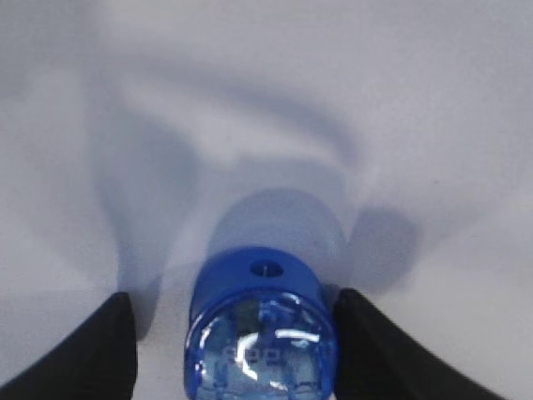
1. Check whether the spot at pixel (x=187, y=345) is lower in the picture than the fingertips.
yes
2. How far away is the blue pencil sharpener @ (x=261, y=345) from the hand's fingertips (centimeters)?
1.7
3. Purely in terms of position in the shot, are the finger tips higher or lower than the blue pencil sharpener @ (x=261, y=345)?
higher
